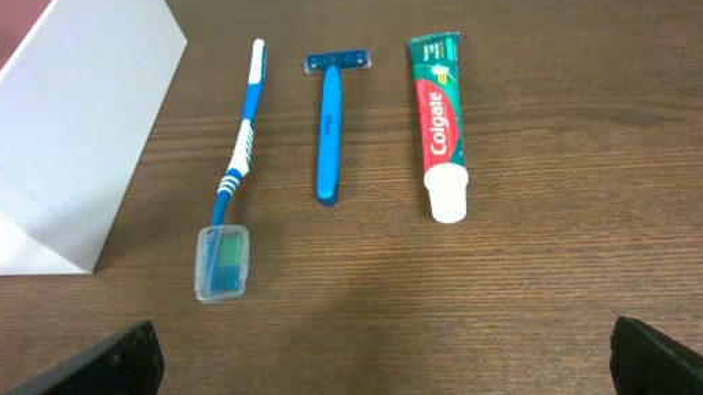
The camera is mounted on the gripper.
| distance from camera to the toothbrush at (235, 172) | 25.0 cm. |
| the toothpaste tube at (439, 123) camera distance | 23.3 cm. |
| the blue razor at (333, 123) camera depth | 25.5 cm. |
